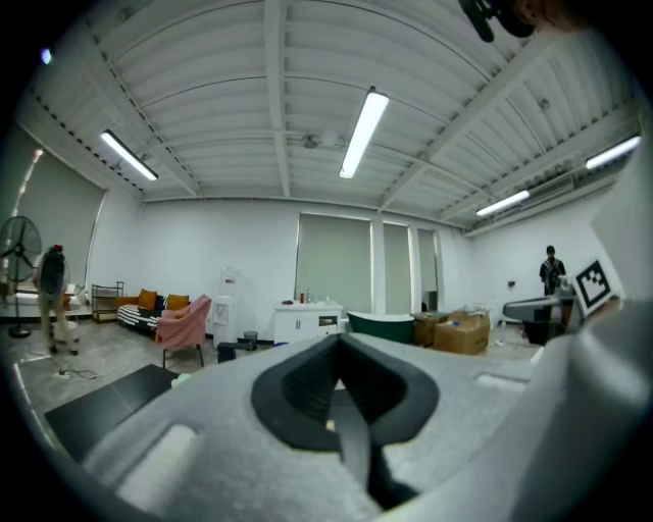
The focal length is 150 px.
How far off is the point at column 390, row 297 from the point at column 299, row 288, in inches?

roughly 70.9 in

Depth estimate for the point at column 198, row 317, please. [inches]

Maybe 55.9 in.

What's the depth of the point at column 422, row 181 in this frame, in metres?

That's 2.262 m.

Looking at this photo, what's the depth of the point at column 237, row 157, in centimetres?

178.0 cm.

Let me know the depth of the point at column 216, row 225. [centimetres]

Estimated at 246.7 cm.

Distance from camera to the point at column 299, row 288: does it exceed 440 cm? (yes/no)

no

